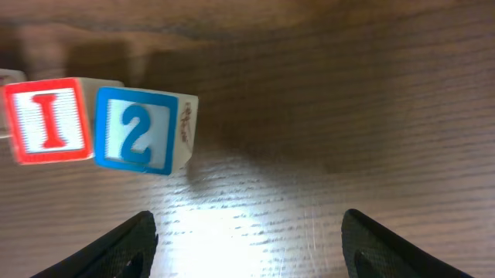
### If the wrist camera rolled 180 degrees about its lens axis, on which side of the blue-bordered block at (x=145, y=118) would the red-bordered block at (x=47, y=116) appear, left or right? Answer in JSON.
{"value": "right"}

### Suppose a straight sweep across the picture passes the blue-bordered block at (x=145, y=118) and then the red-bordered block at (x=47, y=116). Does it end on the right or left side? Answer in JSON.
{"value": "left"}

